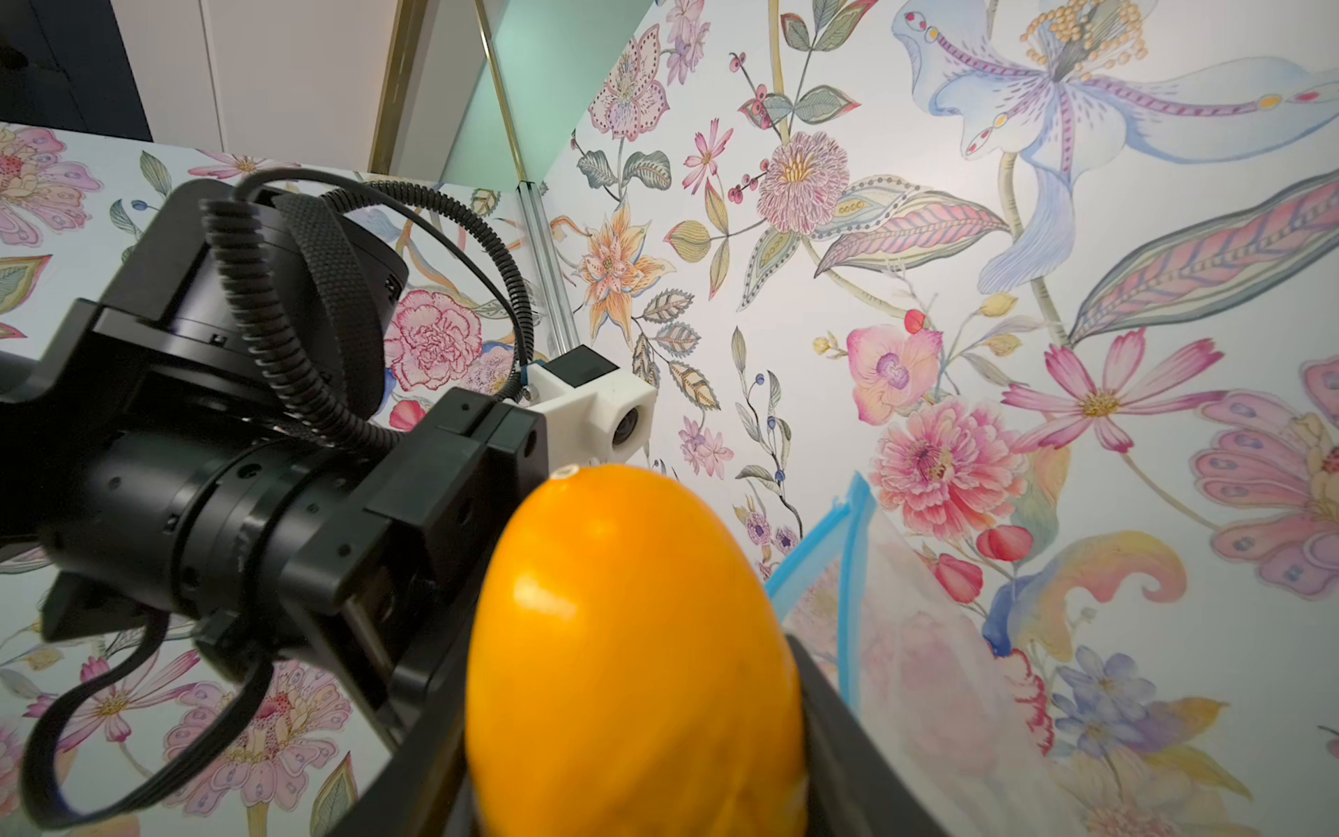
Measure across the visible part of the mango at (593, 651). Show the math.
Physical span ~ 5.1 cm
Opposite edges: (469, 651), (789, 651)
Apparent span = 789 - 469 = 320 px
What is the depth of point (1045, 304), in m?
0.333
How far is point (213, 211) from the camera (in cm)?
10.8
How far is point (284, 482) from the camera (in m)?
0.126
